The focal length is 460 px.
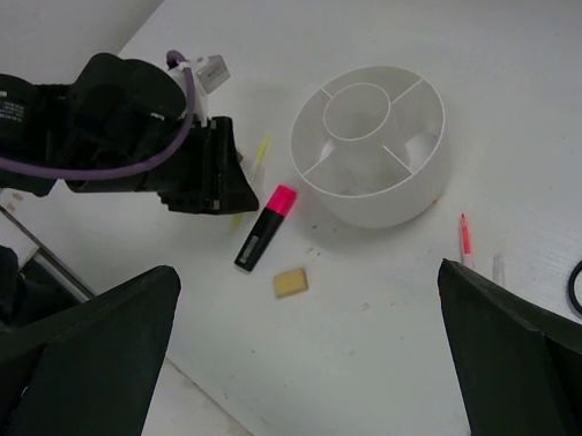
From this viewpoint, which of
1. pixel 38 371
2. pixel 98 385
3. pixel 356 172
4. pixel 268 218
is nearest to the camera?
pixel 38 371

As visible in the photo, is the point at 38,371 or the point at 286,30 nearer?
the point at 38,371

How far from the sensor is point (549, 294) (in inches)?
14.98

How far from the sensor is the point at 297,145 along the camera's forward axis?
450 millimetres

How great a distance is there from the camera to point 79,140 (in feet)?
1.15

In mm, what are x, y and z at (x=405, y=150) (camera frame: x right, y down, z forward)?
(114, -67, 445)

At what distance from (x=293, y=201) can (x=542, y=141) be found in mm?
269

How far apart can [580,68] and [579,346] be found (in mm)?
492

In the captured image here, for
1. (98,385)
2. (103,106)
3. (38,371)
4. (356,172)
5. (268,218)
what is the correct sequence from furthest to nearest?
(268,218) > (356,172) > (103,106) > (98,385) > (38,371)

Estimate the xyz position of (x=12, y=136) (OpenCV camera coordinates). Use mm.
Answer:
(-195, -57, 331)

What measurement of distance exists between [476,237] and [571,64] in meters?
0.22

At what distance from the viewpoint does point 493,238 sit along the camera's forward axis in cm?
42.0

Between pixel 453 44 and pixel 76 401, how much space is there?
1.826 ft

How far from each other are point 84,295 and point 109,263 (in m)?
0.05

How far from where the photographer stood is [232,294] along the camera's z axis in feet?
1.67

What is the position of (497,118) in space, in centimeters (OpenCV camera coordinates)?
(21.9, -10.7, 46.9)

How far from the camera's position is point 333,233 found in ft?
1.61

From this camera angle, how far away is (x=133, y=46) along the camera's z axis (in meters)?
0.79

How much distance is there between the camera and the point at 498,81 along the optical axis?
487 millimetres

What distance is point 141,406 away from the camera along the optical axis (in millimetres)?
123

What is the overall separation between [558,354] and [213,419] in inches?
17.34

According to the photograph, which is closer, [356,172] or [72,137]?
[72,137]
